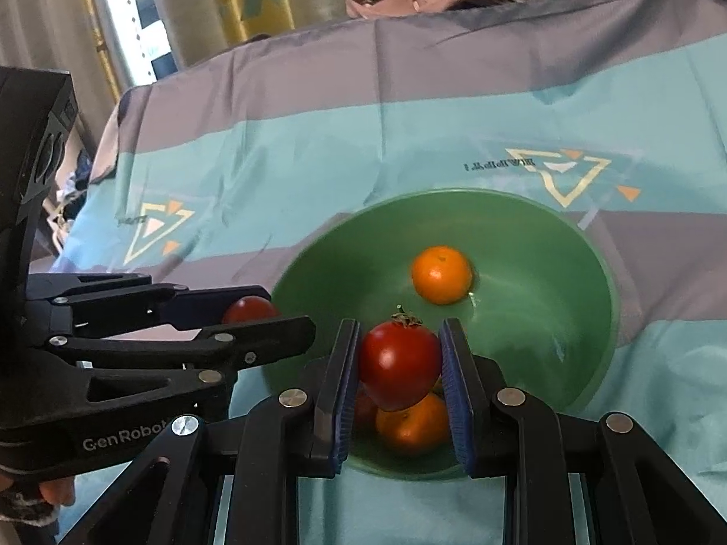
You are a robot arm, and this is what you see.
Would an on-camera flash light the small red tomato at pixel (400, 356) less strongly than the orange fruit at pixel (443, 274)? no
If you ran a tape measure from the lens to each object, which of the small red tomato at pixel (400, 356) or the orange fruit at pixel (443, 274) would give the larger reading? the orange fruit
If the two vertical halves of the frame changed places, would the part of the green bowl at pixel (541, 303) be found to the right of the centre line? no
